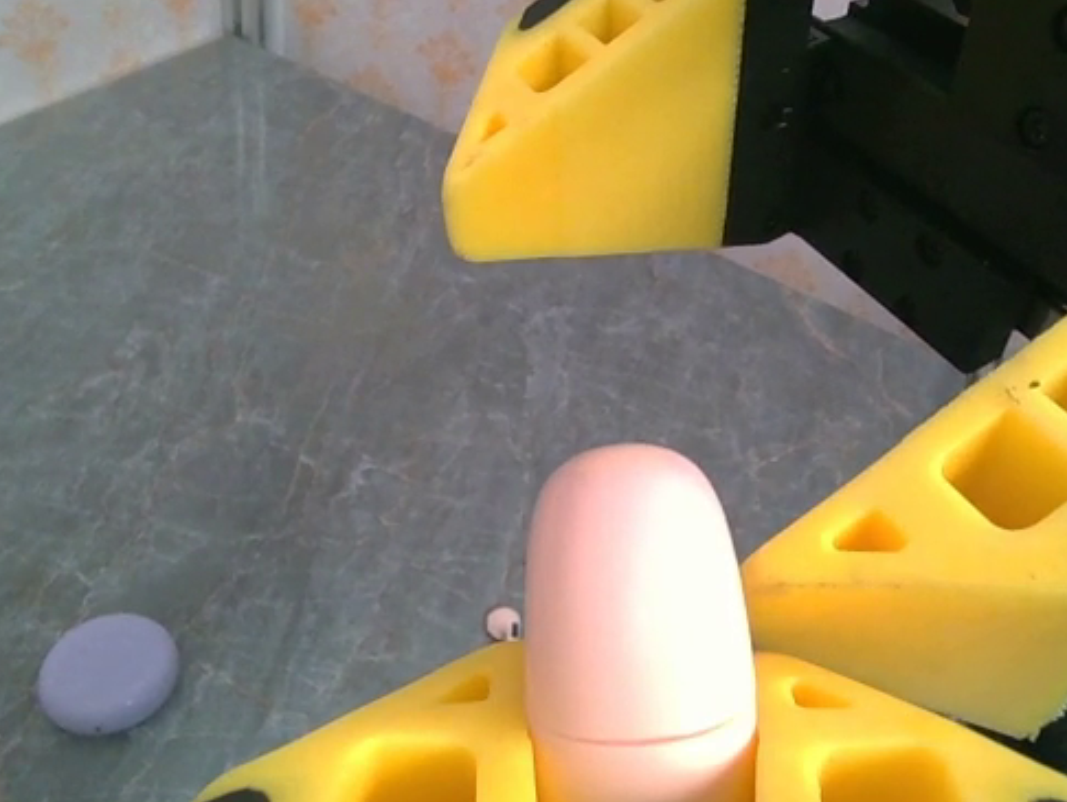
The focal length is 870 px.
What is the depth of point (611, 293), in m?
0.641
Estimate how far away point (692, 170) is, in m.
0.157
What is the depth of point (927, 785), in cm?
6.8
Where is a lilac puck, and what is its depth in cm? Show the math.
Pixel: (110, 669)
Opposite edges: (107, 616), (107, 732)
Span in the image = 732 - 616 = 116 px
Actual span ≈ 4.7 cm
Depth = focal length × actual span / span in the image = 870 × 4.7 / 116 = 35.2 cm
